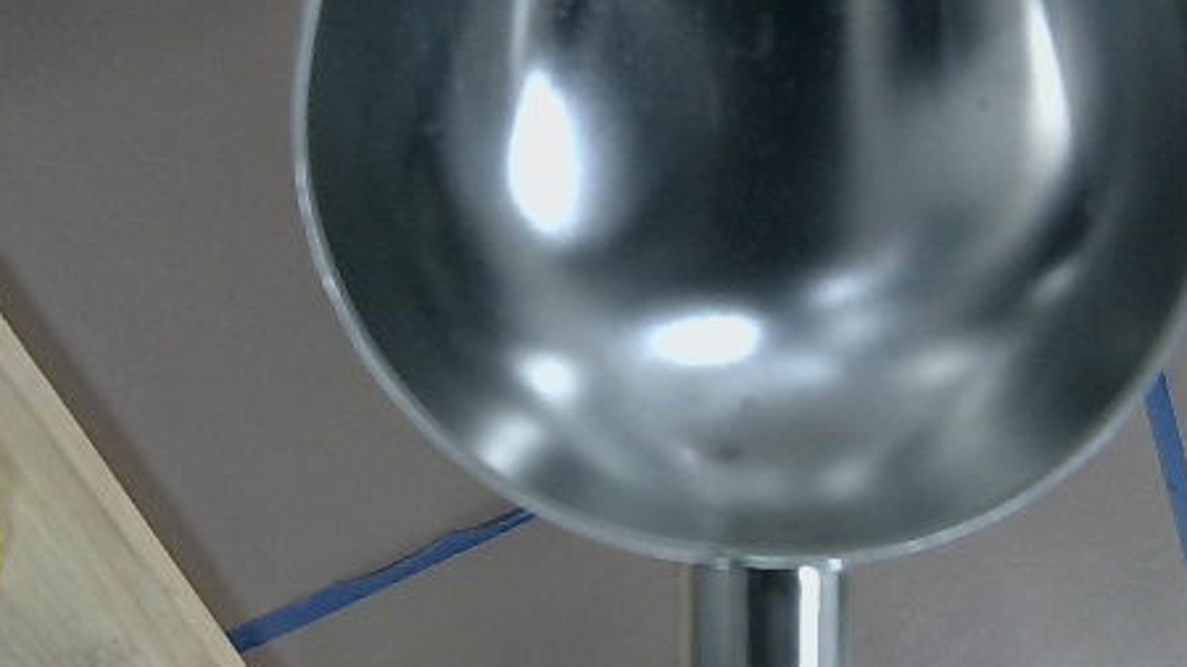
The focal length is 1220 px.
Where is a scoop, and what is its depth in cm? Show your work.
Position in the image: (760, 119)
Endpoints: (338, 305), (1185, 305)
Size in the image = 1185 - 338 = 847 px
Physical size ≈ 10.1 cm
Distance = focal length × physical size / size in the image = 1220 × 10.1 / 847 = 14.5 cm
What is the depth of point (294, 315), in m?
0.38
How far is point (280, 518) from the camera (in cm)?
40.1
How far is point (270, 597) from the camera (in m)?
0.41
